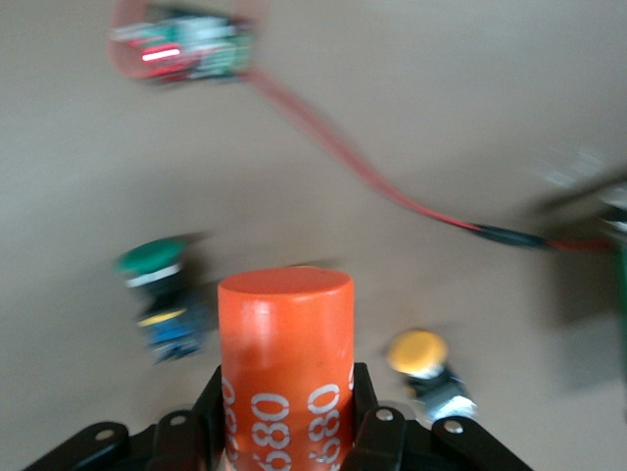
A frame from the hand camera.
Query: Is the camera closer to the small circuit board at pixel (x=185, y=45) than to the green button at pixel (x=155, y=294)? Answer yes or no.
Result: Yes
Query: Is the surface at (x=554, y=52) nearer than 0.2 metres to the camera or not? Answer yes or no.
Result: No
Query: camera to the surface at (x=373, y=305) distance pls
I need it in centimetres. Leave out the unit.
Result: 29.2
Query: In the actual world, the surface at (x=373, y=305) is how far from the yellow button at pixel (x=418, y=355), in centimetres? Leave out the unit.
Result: 4.9
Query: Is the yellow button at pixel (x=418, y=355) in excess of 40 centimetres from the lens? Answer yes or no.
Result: No
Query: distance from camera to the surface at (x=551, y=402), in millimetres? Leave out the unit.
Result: 331
